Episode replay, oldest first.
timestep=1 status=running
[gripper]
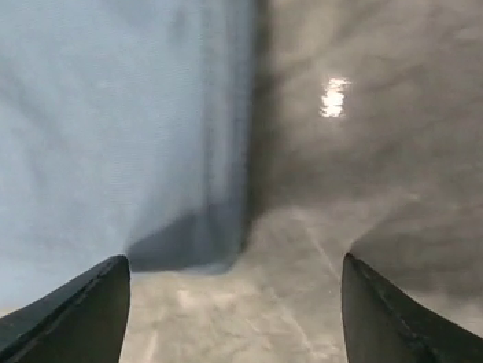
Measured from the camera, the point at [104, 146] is 161 millimeters away.
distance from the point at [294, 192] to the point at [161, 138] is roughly 40 millimeters
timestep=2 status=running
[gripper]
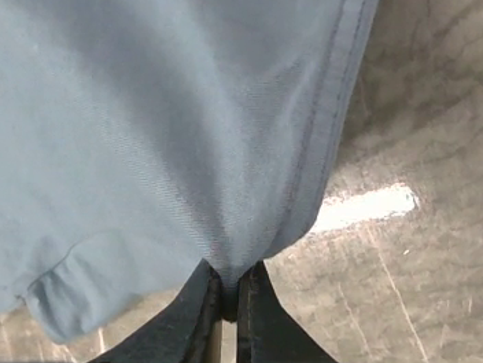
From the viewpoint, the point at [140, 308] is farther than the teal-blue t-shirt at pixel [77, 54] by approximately 39 millimeters.
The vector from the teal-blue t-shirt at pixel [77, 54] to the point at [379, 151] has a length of 140 millimeters.
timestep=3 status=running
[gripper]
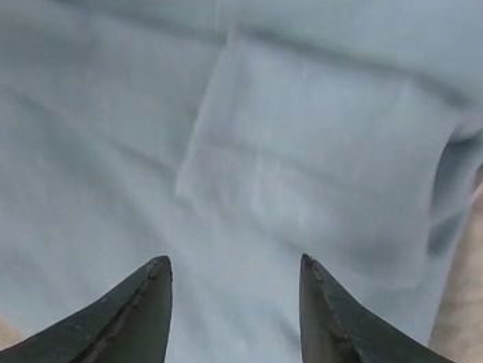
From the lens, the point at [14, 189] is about 263 millimeters away.
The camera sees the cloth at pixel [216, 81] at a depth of 207 millimeters.
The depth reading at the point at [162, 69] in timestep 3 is 216 millimeters.
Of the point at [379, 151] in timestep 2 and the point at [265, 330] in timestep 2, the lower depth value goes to the point at [265, 330] in timestep 2.
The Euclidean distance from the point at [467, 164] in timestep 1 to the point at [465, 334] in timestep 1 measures 45 millimeters.
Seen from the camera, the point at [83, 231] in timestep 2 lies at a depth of 285 millimeters.
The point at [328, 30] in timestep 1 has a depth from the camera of 118 millimeters.
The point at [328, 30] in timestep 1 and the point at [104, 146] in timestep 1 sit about 76 millimeters from each other.
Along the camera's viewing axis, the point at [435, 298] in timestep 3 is 194 millimeters out.
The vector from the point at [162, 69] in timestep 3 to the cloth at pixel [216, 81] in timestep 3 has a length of 24 millimeters.
